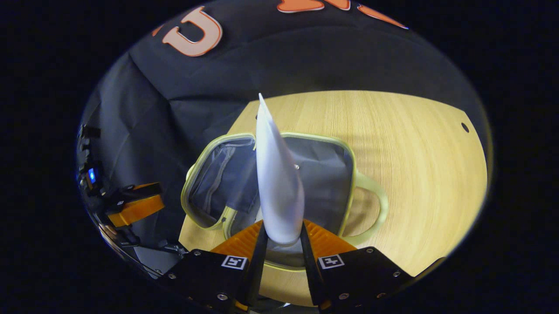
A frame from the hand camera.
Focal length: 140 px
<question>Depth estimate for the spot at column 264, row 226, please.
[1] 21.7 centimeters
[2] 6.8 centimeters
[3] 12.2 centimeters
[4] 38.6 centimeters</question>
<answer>[3] 12.2 centimeters</answer>
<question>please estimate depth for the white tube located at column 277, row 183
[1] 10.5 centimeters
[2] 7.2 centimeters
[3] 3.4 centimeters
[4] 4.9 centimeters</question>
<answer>[1] 10.5 centimeters</answer>
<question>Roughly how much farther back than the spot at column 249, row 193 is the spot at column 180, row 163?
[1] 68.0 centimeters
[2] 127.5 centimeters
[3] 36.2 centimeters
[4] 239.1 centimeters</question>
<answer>[3] 36.2 centimeters</answer>
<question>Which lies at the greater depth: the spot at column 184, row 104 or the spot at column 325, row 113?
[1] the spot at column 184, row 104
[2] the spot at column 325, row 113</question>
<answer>[1] the spot at column 184, row 104</answer>
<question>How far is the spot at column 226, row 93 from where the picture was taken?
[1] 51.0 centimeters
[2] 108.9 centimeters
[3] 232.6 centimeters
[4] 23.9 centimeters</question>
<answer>[1] 51.0 centimeters</answer>
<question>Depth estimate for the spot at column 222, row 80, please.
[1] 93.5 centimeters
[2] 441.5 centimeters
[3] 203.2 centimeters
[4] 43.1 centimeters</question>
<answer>[4] 43.1 centimeters</answer>
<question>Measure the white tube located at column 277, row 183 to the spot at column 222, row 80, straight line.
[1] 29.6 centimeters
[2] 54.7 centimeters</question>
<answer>[2] 54.7 centimeters</answer>
